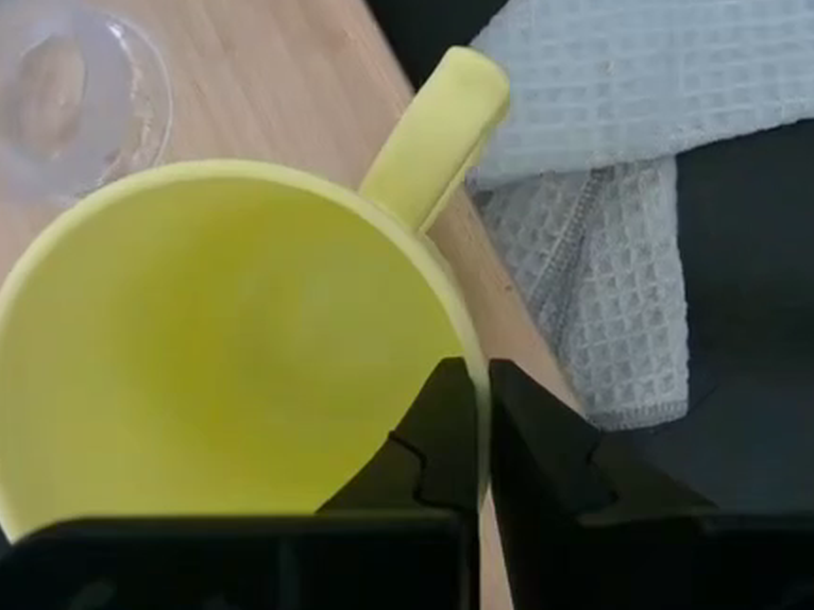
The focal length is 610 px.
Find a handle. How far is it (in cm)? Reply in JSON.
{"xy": [429, 153], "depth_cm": 11.0}
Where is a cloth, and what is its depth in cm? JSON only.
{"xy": [677, 44], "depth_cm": 18.6}
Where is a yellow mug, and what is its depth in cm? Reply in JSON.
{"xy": [227, 320], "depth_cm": 13.8}
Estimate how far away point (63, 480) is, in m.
0.108
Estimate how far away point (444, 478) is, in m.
0.065
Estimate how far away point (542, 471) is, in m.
0.067
